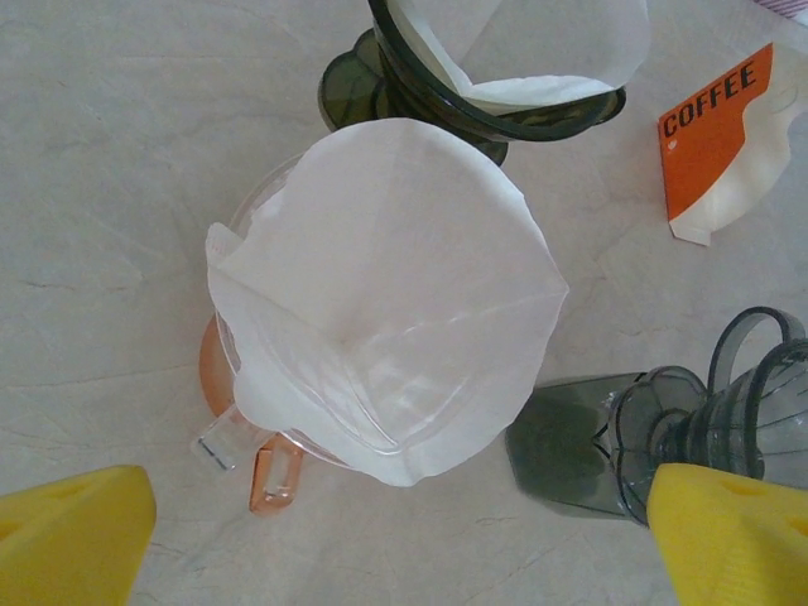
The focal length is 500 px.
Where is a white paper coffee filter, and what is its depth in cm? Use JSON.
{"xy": [388, 303], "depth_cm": 18.3}
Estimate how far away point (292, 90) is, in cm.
34.8
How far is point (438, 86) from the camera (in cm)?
15.5
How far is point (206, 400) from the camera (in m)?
0.278
